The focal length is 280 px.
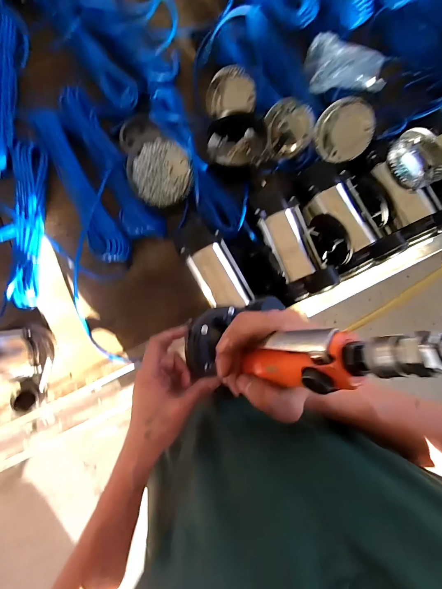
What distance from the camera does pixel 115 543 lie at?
0.952 ft

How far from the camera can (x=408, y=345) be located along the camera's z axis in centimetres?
13.7

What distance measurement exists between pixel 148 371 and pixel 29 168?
0.562 meters

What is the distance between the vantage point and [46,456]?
1360 mm

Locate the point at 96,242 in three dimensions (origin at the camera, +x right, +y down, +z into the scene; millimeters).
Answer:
(-262, -110, 594)

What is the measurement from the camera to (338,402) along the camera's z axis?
0.302 m

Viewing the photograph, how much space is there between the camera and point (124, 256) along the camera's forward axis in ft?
2.002

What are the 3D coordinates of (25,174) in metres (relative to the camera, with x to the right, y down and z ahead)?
(-0.420, -0.258, 0.606)

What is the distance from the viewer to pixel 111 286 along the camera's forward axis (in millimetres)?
616

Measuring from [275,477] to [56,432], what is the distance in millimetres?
547

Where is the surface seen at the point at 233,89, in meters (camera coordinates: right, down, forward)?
(0.027, -0.442, 0.609)

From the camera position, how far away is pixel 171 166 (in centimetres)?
59.4

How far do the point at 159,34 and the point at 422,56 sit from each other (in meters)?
0.601

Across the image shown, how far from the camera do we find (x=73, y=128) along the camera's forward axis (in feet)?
2.002

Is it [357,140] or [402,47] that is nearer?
[357,140]

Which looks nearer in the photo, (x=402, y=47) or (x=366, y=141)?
(x=366, y=141)

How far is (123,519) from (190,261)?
15.46 inches

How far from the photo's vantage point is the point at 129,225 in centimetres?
59.2

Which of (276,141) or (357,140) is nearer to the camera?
(357,140)

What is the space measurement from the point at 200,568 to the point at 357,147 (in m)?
0.670

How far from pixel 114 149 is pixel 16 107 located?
21.8cm
